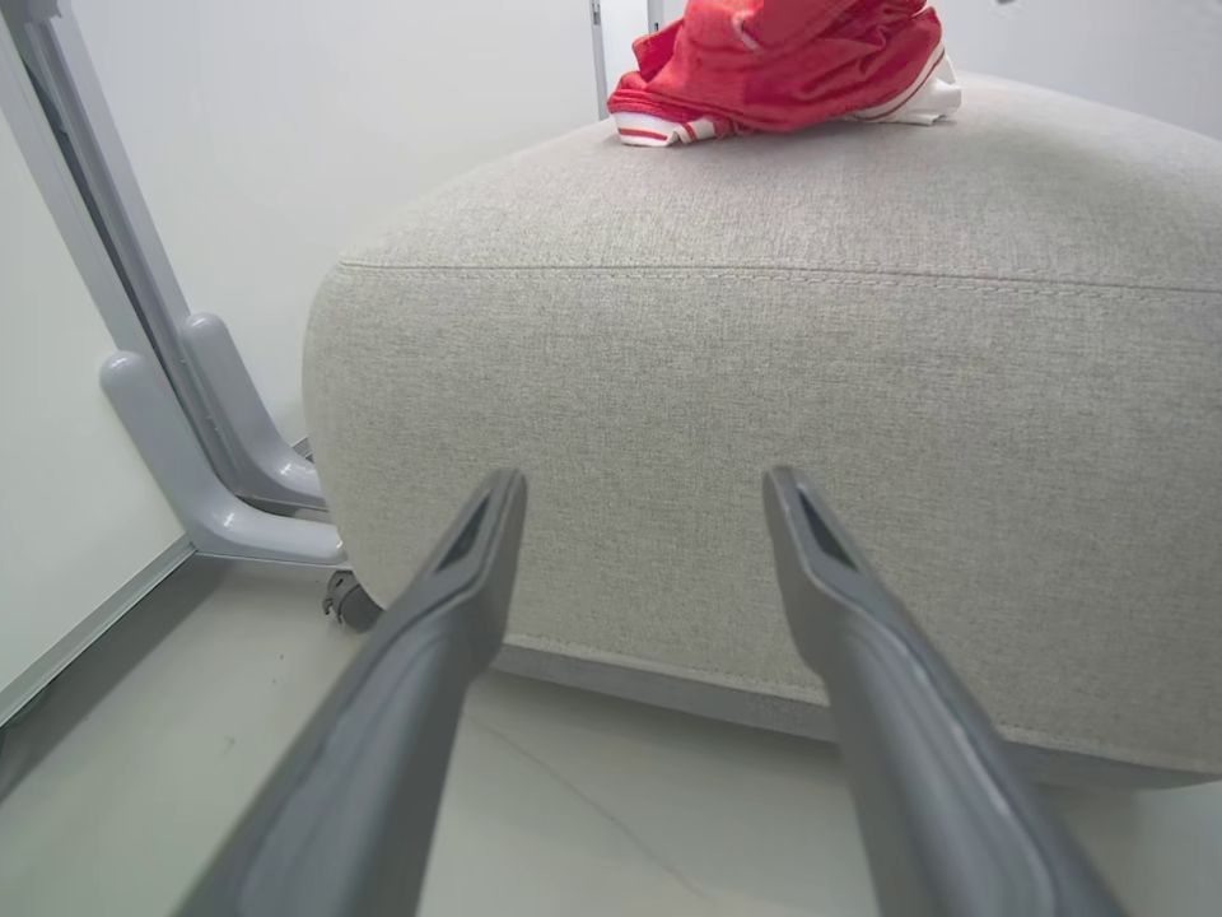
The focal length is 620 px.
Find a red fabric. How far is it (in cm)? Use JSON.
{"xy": [778, 65], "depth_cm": 29.5}
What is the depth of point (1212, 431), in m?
0.207
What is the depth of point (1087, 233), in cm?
22.6
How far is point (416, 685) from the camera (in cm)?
6.6
